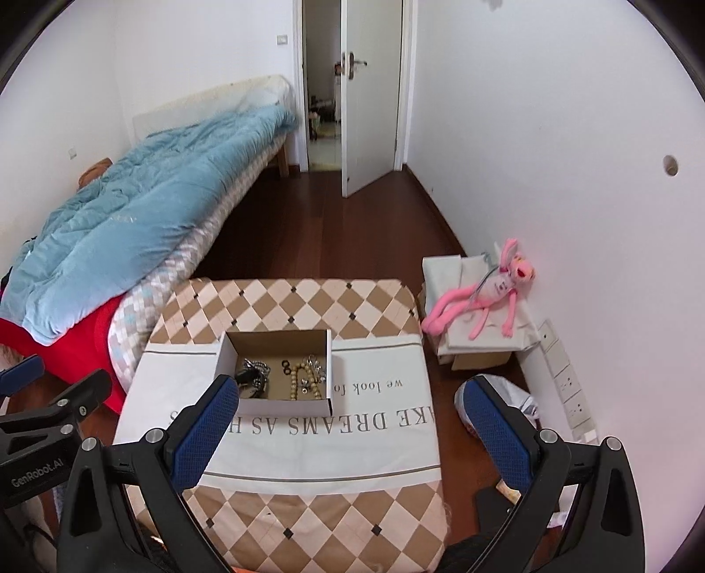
Out of the spot at pixel <249, 196> and the spot at pixel <310, 116>, which one is the farther away?
spot at pixel <310, 116>
How far does the camera sit from the spot at pixel <274, 265>? I need it in m.
1.35
how far away is the spot at pixel <533, 417> from the spot at pixel <342, 92>
I need it in m.
1.85
What depth would a depth sensor at the camera report for the spot at pixel <533, 417>? I need it in m.
0.63
